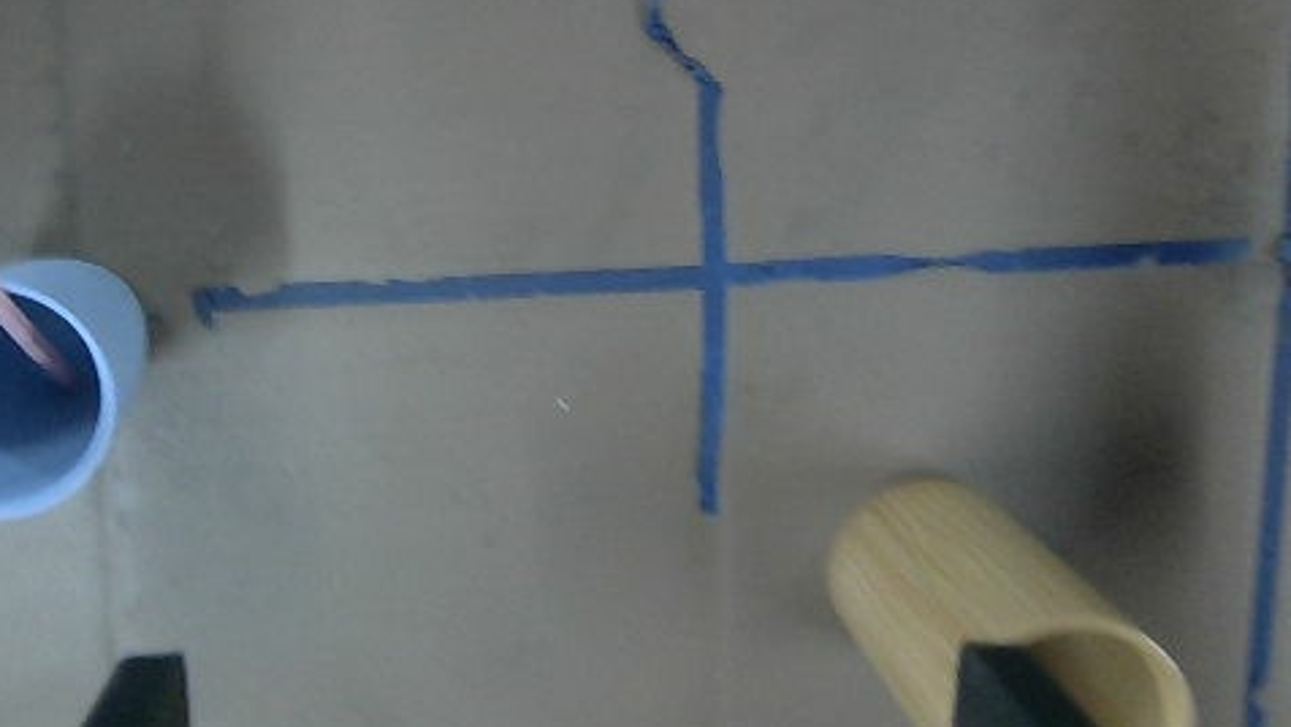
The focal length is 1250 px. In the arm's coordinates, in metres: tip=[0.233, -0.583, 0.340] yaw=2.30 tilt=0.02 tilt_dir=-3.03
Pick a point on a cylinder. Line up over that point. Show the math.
Cylinder: pixel (939, 573)
Where the gripper would land: (495, 302)
Offset right in the image ≈ 0.155 m
Offset up in the image ≈ -0.092 m
Image right, in the arm's axes = (cos(yaw), sin(yaw)) = (cos(2.30), sin(2.30)) = (-0.666, 0.746)
Image up, in the arm's axes = (-sin(yaw), cos(yaw)) = (-0.746, -0.666)
Move = offset right × image right + offset up × image up = 0.155 × (-0.666, 0.746) + (-0.092) × (-0.746, -0.666) = (-0.035, 0.177) m
New position = tip + move = (0.233, -0.583) + (-0.035, 0.177) = (0.198, -0.406) m
Length of the move = √((-0.035)² + 0.177²) = 0.180 m
Already lined up (within 0.02 m)? 0.180 ≥ 0.02, so no
